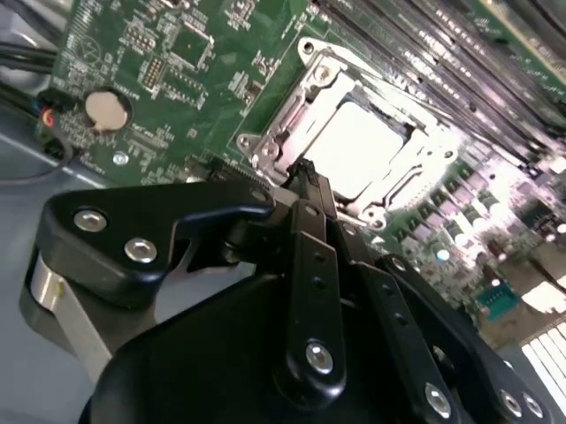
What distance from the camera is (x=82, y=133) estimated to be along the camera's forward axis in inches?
7.32

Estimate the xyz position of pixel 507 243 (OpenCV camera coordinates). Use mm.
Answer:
(144, 22, 222)

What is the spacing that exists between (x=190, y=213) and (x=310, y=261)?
0.112ft

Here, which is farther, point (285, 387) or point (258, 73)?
point (258, 73)

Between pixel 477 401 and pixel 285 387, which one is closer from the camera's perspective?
pixel 285 387

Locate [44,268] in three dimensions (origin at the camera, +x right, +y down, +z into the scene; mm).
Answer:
(-51, 13, 74)

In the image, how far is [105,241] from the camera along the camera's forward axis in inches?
2.84

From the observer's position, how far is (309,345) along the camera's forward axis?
0.066 meters

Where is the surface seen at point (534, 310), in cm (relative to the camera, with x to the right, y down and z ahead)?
(16.3, 6.5, 22.3)

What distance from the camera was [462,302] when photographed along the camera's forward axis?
25.2 cm

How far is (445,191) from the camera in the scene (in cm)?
20.3

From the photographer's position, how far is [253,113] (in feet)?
0.588

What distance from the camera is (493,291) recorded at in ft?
0.794

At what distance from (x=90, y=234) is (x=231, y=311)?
0.109ft

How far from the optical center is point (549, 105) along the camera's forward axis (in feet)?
0.568

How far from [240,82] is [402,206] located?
11.6 cm

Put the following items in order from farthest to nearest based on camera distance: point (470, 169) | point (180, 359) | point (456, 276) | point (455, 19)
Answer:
point (456, 276) → point (470, 169) → point (455, 19) → point (180, 359)

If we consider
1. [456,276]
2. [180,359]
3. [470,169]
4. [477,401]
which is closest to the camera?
[180,359]

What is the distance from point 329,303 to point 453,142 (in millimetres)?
145

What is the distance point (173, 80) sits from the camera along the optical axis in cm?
17.1

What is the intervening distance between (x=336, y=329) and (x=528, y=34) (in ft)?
0.555

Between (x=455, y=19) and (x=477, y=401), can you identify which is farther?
(x=455, y=19)

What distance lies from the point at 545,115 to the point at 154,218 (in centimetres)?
19.4
